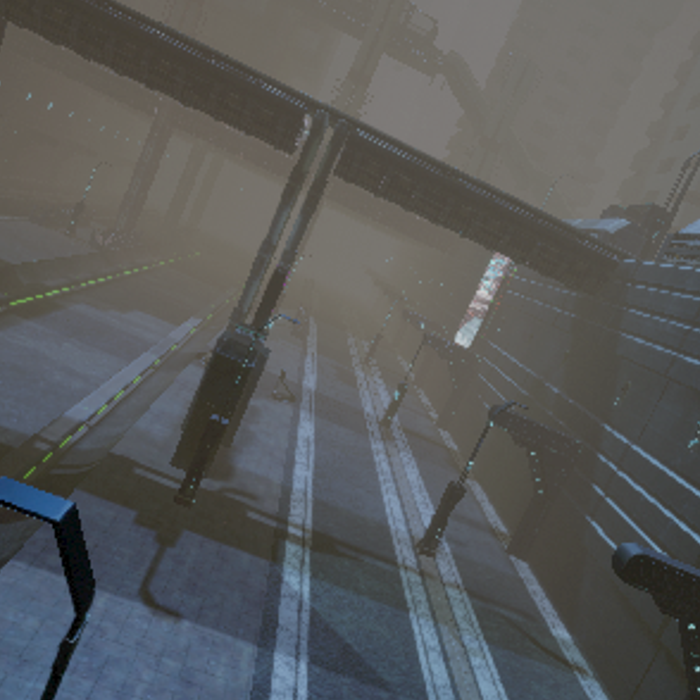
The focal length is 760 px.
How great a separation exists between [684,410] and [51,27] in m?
25.7

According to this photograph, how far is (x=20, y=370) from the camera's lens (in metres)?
28.2

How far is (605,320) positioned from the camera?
97.5 feet

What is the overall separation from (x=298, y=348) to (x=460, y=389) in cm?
1183

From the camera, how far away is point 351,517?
80.2 ft

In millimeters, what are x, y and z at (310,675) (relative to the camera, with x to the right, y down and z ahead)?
(-740, 6517, 14967)

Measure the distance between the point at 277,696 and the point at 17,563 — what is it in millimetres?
5539

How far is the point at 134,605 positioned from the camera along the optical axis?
14852 millimetres

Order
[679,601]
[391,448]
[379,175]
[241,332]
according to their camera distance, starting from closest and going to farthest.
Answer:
[679,601] → [241,332] → [379,175] → [391,448]

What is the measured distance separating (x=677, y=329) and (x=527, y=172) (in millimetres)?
55935

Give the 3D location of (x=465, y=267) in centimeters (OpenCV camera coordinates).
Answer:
(929, -633, 5992)

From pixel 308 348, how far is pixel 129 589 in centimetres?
3740

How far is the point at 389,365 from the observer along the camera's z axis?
2422 inches

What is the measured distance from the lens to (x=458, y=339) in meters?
52.2

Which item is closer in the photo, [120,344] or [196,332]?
[120,344]

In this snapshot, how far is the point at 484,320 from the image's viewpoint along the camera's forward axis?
151 ft

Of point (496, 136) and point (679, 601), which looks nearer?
point (679, 601)

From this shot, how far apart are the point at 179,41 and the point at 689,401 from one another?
22788 millimetres

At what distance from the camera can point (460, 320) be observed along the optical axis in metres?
55.0

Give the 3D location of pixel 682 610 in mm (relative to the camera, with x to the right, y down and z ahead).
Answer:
(6896, 5406, 15078)

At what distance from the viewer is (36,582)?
47.1 feet

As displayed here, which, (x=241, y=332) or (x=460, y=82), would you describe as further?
(x=460, y=82)

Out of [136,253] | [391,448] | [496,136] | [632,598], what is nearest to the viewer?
[632,598]
